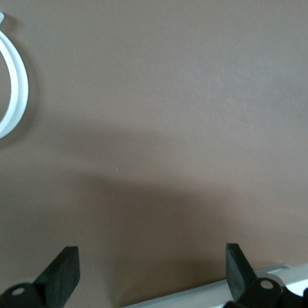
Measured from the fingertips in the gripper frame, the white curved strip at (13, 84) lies 0.171 m to the left, 0.135 m up and 0.134 m forward.
